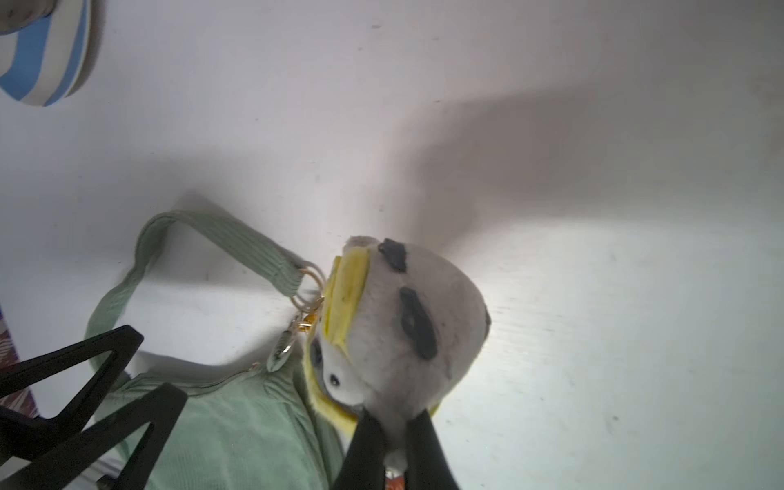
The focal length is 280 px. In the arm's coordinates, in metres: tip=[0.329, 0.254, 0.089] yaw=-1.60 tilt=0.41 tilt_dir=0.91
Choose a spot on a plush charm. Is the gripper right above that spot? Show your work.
Plush charm: at (382, 373)
Spot straight below the gripper: (436, 305)
Error right in the picture ≈ 0.003 m
Error up in the picture ≈ 0.024 m (measured in the arm's xy plane; from this camera angle, the point appears below the landing spot)
Picture right, in the arm's axes = (cos(yaw), sin(yaw)) = (cos(-1.60), sin(-1.60)) = (-0.029, -1.000)
Picture up, in the arm's axes = (-sin(yaw), cos(yaw)) = (1.000, -0.029)
Move = error right × picture right + error up × picture up = 0.003 × (-0.029, -1.000) + 0.024 × (1.000, -0.029) = (0.024, -0.004) m
Target = tip + move = (0.329, 0.254) + (0.024, -0.004) = (0.353, 0.250) m
Length of the move = √(0.024² + (-0.004)²) = 0.024 m
Lined up (within 0.02 m)? 0.024 ≥ 0.02, so no
